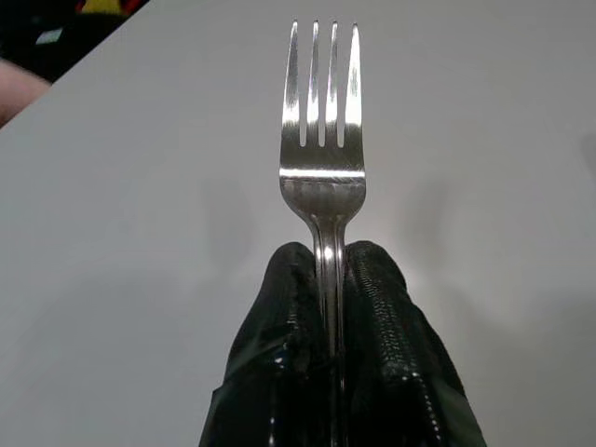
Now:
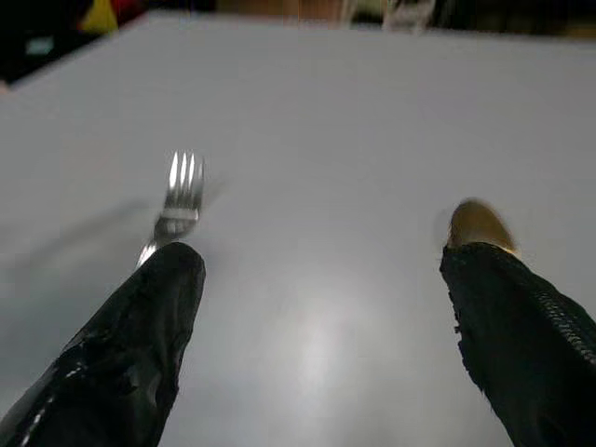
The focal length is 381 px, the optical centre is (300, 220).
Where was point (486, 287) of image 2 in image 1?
on the gripper
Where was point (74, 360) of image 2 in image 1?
on the gripper
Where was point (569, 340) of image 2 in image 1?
on the gripper
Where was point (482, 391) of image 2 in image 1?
on the gripper
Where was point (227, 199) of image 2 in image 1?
hidden
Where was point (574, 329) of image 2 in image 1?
on the gripper
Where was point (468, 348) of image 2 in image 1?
on the gripper
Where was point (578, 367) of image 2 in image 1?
on the gripper
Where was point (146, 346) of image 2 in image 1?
on the gripper
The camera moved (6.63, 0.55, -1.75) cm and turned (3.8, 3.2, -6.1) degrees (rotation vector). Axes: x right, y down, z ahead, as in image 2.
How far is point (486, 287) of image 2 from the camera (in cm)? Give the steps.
In image 1: it moves with the camera, so can't triangulate
Estimated depth ≈ 8.4 cm
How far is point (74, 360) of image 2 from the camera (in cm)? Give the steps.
In image 1: it moves with the camera, so can't triangulate
Estimated depth ≈ 6.0 cm
